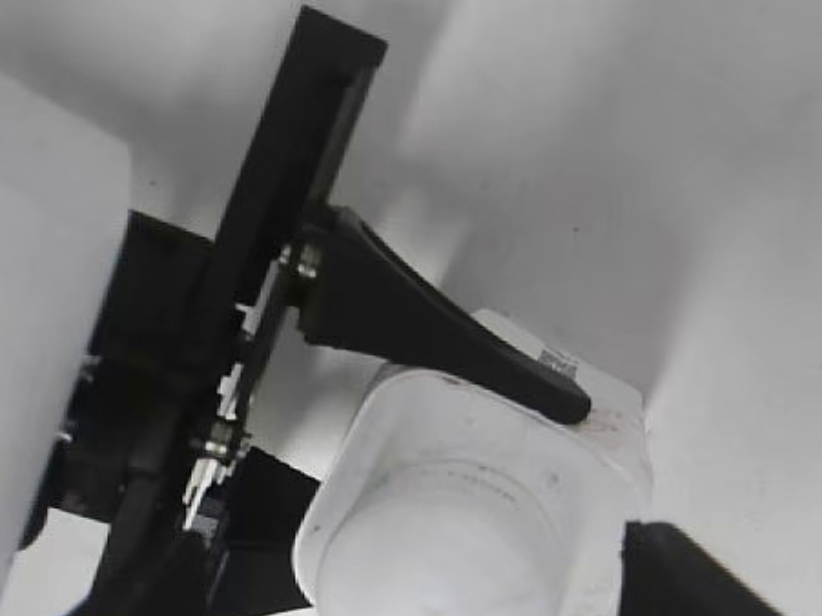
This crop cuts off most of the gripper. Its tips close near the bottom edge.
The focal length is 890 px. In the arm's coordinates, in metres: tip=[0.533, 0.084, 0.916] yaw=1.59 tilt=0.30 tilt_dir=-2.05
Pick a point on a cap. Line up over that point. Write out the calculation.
Cap: at (438, 591)
Going straight down, the gripper lands at: (442, 538)
Gap right in the picture ≈ 0.000 m
Gap up in the picture ≈ -0.008 m
Picture right, in the arm's axes = (cos(yaw), sin(yaw)) = (cos(1.59), sin(1.59)) = (-0.019, 1.000)
Picture up, in the arm's axes = (-sin(yaw), cos(yaw)) = (-1.000, -0.019)
Move = gap right × picture right + gap up × picture up = 0.000 × (-0.019, 1.000) + (-0.008) × (-1.000, -0.019) = (0.008, 0.000) m
New position = tip + move = (0.533, 0.084) + (0.008, 0.000) = (0.541, 0.084) m
Length of the move = √(0.008² + 0.000²) = 0.008 m
Lined up before moving (within 0.02 m)? 0.008 < 0.02, so yes
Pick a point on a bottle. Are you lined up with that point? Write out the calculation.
Bottle: at (584, 440)
Going straight down, the gripper lands at: (442, 538)
Gap right in the picture ≈ 0.019 m
Gap up in the picture ≈ 0.007 m
Picture right, in the arm's axes = (cos(yaw), sin(yaw)) = (cos(1.59), sin(1.59)) = (-0.019, 1.000)
Picture up, in the arm's axes = (-sin(yaw), cos(yaw)) = (-1.000, -0.019)
Move = gap right × picture right + gap up × picture up = 0.019 × (-0.019, 1.000) + 0.007 × (-1.000, -0.019) = (-0.007, 0.019) m
New position = tip + move = (0.533, 0.084) + (-0.007, 0.019) = (0.526, 0.103) m
Length of the move = √((-0.007)² + 0.019²) = 0.02025 m
Lined up (within 0.02 m)? 0.02025 ≥ 0.02, so no
